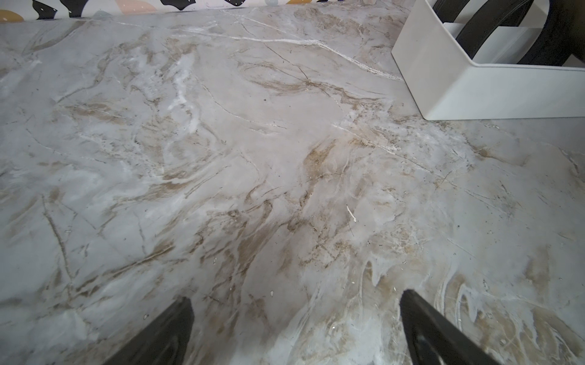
Prompt: What's the z-distance of the point at (260, 311) from the camera?
Response: 17.3 centimeters

Prompt: Estimate the camera's range to the point at (222, 261).
Response: 18.7 centimeters

Prompt: Seen from the camera, which is farther off, the point at (74, 225) or the point at (74, 343)?
Response: the point at (74, 225)

Prompt: Give me the range from the camera to the point at (219, 194).
Response: 21.4 centimeters

Prompt: how far away is the point at (260, 311) from the point at (74, 225)
Response: 18.7 centimeters

Prompt: Distance from the point at (74, 343) to the point at (219, 194)?
Response: 15.0 centimeters

Prompt: The point at (400, 282) — depth?
Response: 19.3 centimeters

Prompt: What's the straight distance from the point at (400, 282) over to the point at (205, 182)?
Response: 21.5 centimeters

